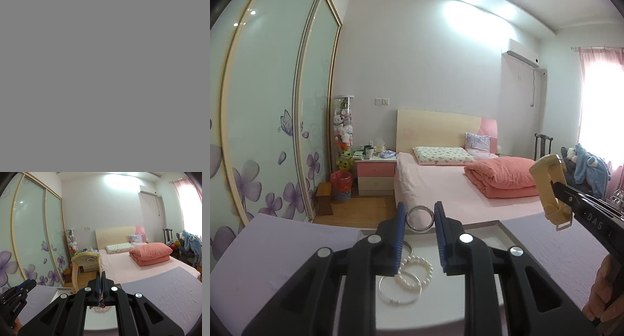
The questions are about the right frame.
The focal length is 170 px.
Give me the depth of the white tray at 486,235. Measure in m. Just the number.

0.36

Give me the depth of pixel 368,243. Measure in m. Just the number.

0.07

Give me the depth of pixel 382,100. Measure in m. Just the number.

1.99

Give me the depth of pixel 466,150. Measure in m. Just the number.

2.16

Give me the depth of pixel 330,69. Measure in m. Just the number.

1.64

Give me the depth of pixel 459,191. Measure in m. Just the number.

1.28

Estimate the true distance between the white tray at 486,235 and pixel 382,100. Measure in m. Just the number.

2.02

